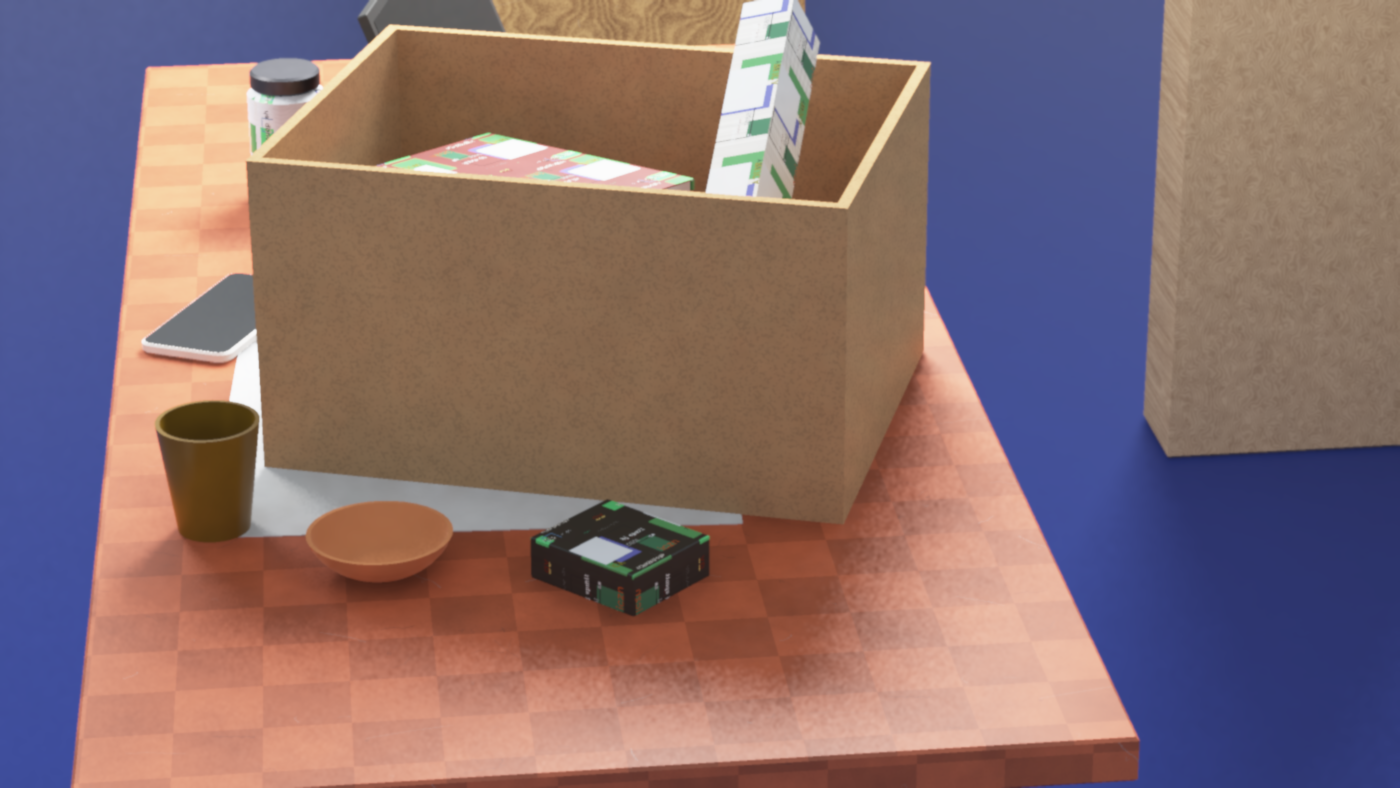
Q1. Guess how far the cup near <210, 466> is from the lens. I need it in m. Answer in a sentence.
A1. The cup near <210, 466> sits about 2.20 meters away.

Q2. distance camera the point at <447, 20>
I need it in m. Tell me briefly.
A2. 2.80 meters from the camera.

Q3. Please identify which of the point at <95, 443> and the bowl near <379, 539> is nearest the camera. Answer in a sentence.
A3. The bowl near <379, 539> sits closer.

